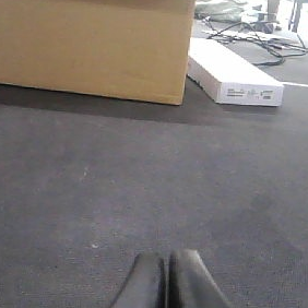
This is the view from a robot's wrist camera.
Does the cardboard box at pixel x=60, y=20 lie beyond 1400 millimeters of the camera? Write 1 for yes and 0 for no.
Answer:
0
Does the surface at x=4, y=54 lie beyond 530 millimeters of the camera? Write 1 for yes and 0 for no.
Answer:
1
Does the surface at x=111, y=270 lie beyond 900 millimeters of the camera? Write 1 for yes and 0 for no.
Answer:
0
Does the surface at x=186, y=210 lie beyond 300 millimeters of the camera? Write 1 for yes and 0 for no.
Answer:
1
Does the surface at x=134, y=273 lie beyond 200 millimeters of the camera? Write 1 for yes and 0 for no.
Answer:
0
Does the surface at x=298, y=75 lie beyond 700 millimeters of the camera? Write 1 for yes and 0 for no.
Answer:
1
